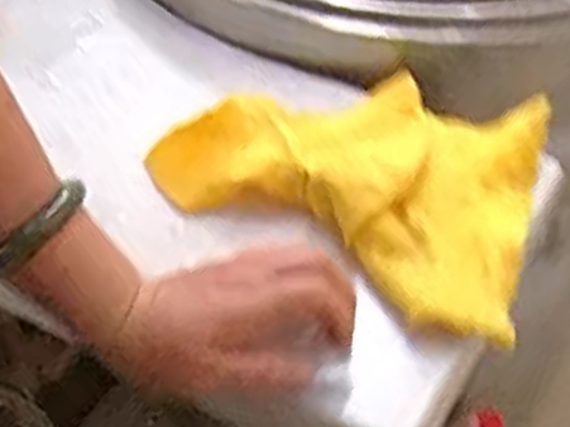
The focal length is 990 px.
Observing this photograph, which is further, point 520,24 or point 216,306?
point 520,24

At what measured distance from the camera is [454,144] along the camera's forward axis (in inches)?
25.84

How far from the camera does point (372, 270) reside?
574 mm

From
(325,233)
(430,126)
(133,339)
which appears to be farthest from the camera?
(430,126)

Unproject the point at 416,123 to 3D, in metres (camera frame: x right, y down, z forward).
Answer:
(0.089, -0.060, 0.668)

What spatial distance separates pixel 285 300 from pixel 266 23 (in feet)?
1.01

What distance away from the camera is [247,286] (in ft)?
1.68

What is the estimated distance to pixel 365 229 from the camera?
0.57 meters

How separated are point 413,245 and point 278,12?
0.24m

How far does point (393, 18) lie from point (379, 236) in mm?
211

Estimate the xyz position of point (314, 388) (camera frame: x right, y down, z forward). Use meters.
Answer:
(0.015, 0.092, 0.514)

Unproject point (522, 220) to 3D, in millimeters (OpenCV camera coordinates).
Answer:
(150, 4, 620)

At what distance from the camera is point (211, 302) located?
1.673ft

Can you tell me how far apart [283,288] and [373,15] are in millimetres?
285

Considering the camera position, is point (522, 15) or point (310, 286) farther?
point (522, 15)

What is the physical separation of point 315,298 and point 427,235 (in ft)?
0.37

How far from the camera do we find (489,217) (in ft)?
2.02

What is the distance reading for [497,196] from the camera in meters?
0.63

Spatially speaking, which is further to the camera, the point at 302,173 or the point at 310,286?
the point at 302,173

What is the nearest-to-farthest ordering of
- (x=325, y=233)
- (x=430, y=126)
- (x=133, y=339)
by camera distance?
(x=133, y=339) < (x=325, y=233) < (x=430, y=126)

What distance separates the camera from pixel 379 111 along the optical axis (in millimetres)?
682

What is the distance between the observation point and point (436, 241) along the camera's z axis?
59.4 centimetres

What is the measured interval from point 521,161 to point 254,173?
174 mm
